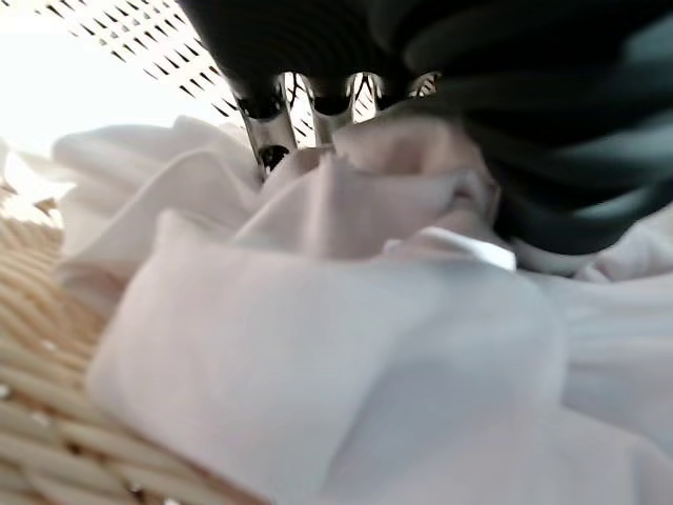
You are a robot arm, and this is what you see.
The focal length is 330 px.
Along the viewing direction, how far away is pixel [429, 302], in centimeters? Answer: That's 7.5 centimeters.
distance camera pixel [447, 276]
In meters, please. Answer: It's about 0.077 meters away.
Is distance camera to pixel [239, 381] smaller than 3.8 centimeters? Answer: no
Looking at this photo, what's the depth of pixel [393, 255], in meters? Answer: 0.080 meters from the camera.
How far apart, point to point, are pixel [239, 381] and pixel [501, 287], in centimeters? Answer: The distance is about 6.3 centimeters.
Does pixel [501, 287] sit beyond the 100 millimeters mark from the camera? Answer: no
